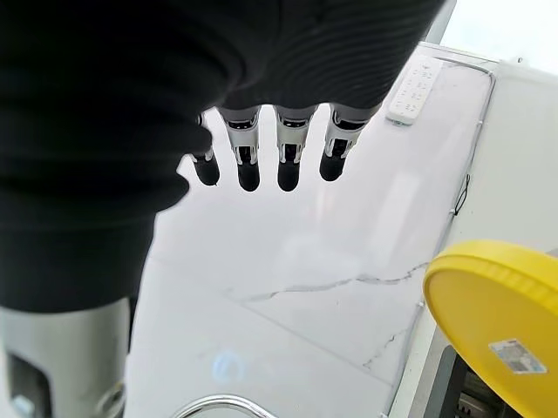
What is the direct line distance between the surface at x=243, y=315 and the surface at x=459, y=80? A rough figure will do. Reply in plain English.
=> distance from the surface at x=243, y=315 to the surface at x=459, y=80 is roughly 0.83 m
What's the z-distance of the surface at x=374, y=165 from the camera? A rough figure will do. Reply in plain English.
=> The z-distance from the camera to the surface at x=374, y=165 is 0.67 m.
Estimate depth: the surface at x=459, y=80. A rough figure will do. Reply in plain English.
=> The surface at x=459, y=80 is at a depth of 0.74 m.
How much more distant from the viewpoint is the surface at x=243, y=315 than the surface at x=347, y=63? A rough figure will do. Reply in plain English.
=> The distance from the camera to the surface at x=243, y=315 exceeds that to the surface at x=347, y=63 by 0.51 m.
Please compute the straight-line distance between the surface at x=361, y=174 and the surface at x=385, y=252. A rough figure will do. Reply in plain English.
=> Between the surface at x=361, y=174 and the surface at x=385, y=252, the distance is 0.20 m.
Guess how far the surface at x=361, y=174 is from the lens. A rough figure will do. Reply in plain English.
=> The surface at x=361, y=174 is at a depth of 0.67 m.
